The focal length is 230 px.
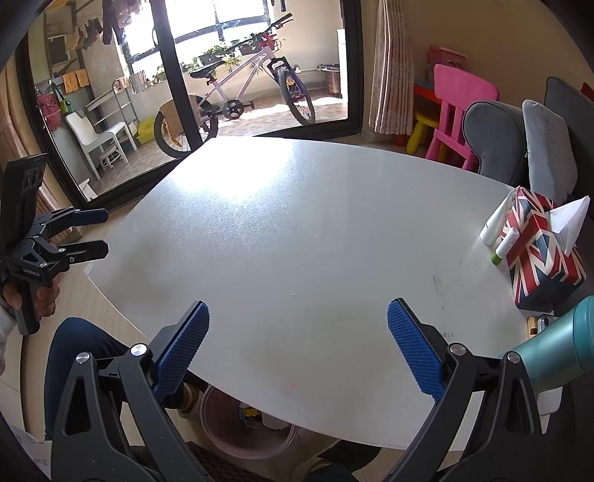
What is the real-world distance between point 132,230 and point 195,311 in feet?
1.428

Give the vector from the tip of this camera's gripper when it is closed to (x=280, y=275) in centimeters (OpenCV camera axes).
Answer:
(-2.3, 0.9, 16.6)

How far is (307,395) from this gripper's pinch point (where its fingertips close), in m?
0.139

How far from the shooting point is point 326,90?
2.239 meters

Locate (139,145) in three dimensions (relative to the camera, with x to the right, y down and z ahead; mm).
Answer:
(-1941, -1178, 2151)

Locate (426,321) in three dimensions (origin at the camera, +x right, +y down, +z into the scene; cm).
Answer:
(15.4, 9.6, 22.7)

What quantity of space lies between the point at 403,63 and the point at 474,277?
123.8 centimetres

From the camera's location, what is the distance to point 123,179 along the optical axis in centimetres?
159.5

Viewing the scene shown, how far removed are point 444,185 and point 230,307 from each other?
443mm

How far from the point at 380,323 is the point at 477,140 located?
0.620 metres

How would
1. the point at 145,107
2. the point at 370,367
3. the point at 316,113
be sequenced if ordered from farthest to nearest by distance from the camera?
the point at 145,107, the point at 316,113, the point at 370,367

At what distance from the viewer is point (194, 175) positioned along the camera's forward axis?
1.641ft

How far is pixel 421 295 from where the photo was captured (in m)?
0.250

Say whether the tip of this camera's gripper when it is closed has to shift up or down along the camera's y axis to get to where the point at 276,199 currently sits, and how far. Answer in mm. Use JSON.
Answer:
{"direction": "up", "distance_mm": 109}

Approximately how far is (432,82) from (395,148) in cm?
55.9

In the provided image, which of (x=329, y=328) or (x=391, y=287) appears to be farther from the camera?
(x=391, y=287)

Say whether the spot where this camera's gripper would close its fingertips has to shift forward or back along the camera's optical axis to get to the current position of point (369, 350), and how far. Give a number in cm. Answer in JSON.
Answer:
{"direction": "forward", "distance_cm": 8.9}

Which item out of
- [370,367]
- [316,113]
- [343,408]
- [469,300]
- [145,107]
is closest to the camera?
[343,408]

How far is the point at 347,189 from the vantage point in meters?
0.395

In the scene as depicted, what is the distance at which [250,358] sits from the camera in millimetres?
227

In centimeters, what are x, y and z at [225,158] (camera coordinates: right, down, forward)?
(-17.8, -20.5, 52.8)

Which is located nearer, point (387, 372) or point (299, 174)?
point (387, 372)

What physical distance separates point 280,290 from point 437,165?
43.7 cm

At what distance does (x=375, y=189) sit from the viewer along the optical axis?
15.27 inches

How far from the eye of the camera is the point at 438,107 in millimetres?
1031

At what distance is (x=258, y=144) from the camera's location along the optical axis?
1.835 feet

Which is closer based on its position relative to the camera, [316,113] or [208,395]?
[208,395]
